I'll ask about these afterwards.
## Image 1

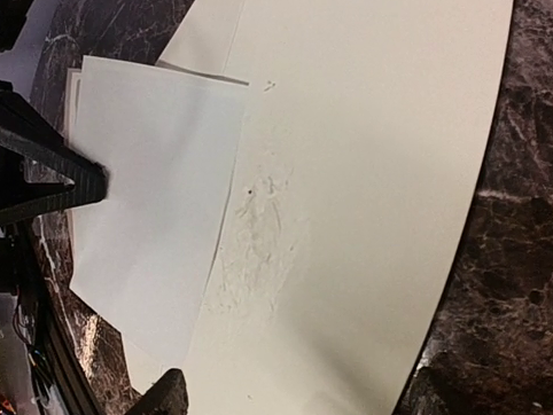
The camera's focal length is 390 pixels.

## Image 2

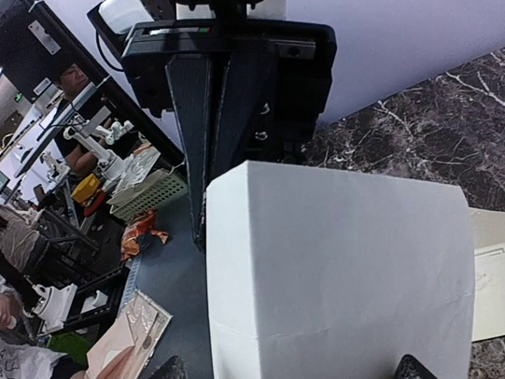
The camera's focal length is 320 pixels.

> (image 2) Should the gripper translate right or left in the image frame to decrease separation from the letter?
Right.
